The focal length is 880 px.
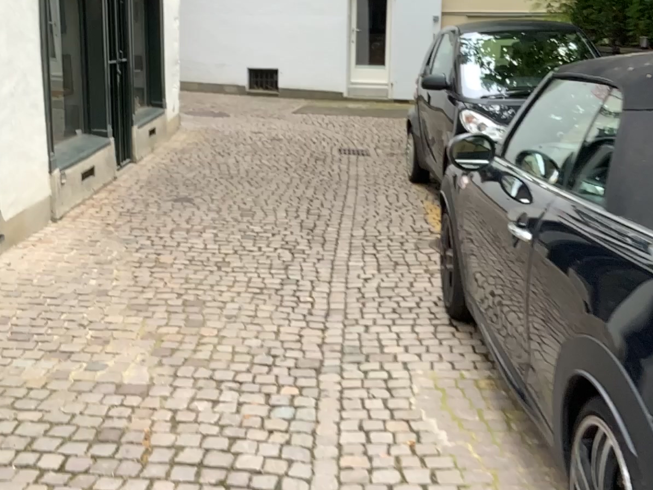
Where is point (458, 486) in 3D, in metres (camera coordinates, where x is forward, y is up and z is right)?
(2.98, -0.80, 0.44)

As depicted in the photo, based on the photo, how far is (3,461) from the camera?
9.89ft

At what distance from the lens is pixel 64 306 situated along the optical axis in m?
4.68

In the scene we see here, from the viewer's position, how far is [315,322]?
15.1ft

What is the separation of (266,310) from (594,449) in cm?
264

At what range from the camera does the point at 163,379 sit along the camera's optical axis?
3783mm

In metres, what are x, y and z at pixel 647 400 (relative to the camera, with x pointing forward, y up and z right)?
(2.01, -0.35, 0.72)

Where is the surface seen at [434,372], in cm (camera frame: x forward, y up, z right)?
(398, -56, 48)

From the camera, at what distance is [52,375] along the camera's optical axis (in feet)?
12.4

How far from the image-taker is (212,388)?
147 inches

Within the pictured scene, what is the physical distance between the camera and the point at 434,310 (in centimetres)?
487

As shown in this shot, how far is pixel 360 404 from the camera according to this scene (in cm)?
363

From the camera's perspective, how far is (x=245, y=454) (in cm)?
318
